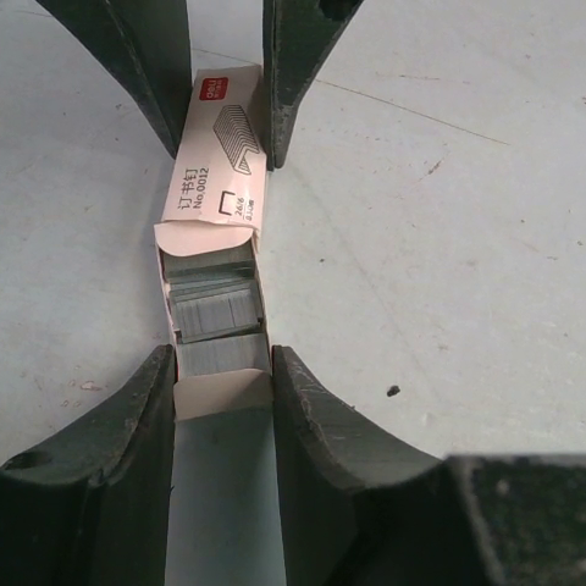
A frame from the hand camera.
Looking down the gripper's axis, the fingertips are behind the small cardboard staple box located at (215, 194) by 1.4 in.
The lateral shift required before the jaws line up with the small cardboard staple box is 0.1 in to the left.
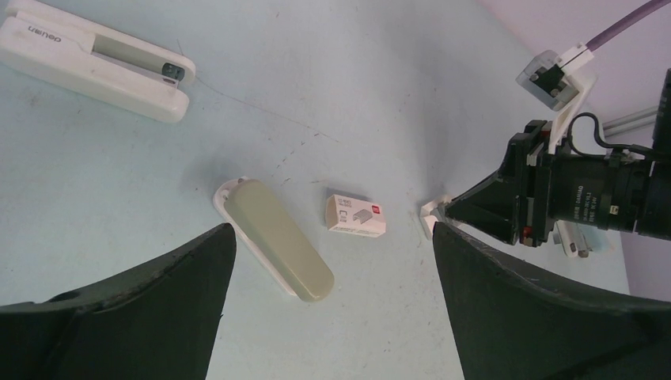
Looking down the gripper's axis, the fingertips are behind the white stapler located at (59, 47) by 4.5 in.
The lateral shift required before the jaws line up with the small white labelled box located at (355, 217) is 0.7 in to the right.
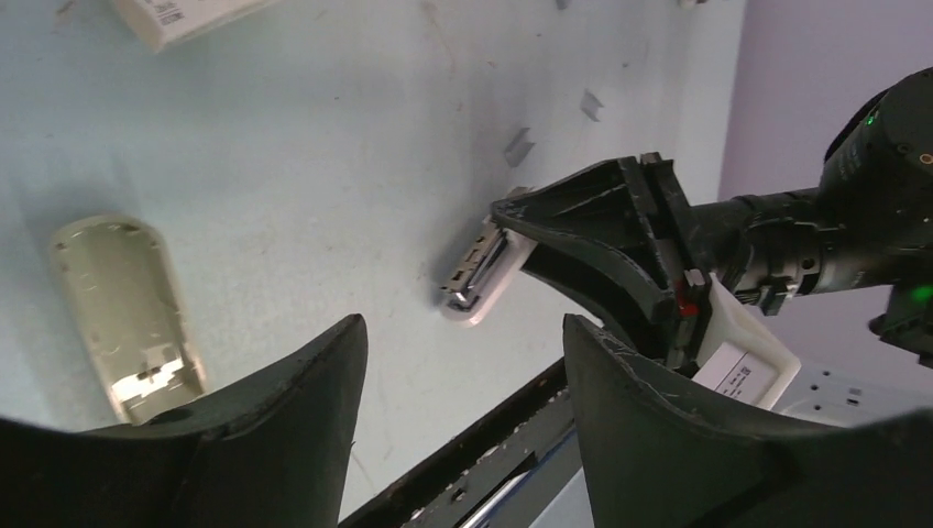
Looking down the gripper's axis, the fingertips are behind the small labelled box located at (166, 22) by 2.5 in.
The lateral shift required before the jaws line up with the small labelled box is 3.5 in to the left.
